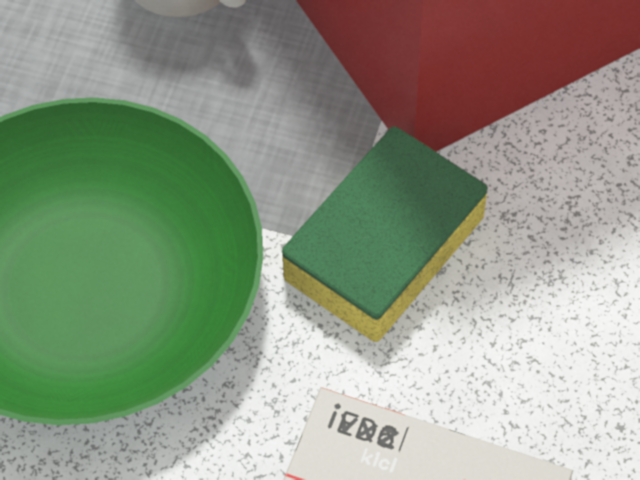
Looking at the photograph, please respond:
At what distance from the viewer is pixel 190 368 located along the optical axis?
0.934 m

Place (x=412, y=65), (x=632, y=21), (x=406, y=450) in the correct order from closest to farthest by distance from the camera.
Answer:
(x=406, y=450), (x=412, y=65), (x=632, y=21)

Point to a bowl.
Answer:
(116, 258)

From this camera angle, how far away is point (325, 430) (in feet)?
2.877

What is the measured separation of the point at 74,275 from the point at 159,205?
60 millimetres

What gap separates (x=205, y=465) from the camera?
36.86 inches

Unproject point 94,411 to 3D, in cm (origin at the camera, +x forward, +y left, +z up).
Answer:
(92.4, 11.3, -8.6)

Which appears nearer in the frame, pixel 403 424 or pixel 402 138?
pixel 403 424

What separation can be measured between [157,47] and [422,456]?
31.9 cm

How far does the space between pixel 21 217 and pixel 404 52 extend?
8.96 inches

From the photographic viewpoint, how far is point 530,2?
948mm

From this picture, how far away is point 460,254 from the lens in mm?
994

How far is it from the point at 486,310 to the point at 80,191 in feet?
0.753

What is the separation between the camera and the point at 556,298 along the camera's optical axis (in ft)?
3.217

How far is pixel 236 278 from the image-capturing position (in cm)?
96.2

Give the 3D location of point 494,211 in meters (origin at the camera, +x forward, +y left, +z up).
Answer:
(1.007, -0.095, 0.016)

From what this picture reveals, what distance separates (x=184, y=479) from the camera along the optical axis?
3.060 ft

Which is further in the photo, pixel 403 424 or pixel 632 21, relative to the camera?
pixel 632 21
